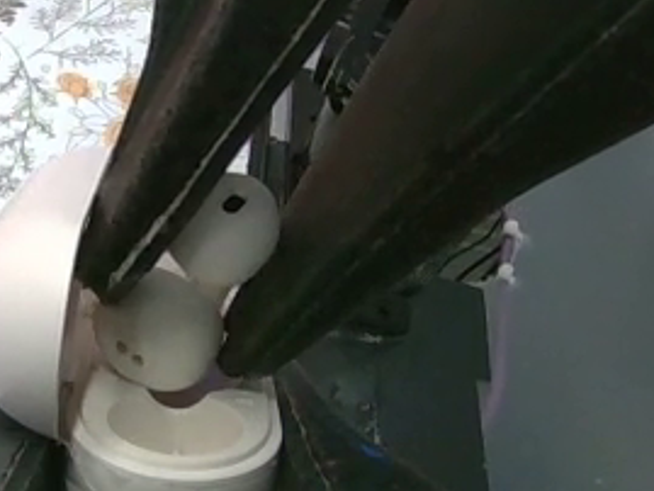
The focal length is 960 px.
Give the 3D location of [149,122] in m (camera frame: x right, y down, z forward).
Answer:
(-0.017, -0.012, 0.092)

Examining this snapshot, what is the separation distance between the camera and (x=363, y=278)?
100 millimetres

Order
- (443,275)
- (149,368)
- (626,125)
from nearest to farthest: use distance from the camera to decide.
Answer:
(626,125) → (149,368) → (443,275)

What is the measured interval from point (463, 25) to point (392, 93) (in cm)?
1.0

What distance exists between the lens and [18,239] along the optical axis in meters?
0.10

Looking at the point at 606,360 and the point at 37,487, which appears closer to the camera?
the point at 37,487

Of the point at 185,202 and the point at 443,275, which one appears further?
the point at 443,275

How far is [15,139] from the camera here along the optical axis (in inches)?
19.82

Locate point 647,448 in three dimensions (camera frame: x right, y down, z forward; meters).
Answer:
(0.162, 0.104, 0.515)

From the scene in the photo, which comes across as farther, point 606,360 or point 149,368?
point 606,360

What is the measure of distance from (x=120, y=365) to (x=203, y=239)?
1.9 cm

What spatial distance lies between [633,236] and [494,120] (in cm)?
57.1

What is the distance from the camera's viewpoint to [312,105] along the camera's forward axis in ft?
1.91

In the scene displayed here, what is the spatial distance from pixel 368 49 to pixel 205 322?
35.9cm

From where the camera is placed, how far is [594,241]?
614mm

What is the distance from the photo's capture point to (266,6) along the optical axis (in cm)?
8.2

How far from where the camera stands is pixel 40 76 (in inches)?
21.40

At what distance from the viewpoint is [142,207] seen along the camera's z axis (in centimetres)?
9.6

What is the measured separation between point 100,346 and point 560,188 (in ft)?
1.84

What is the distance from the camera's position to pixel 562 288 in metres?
0.58

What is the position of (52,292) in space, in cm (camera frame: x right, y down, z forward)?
(-2.8, 0.5, 9.4)

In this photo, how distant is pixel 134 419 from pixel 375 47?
0.37 metres

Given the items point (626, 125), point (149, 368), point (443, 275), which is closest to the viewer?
point (626, 125)
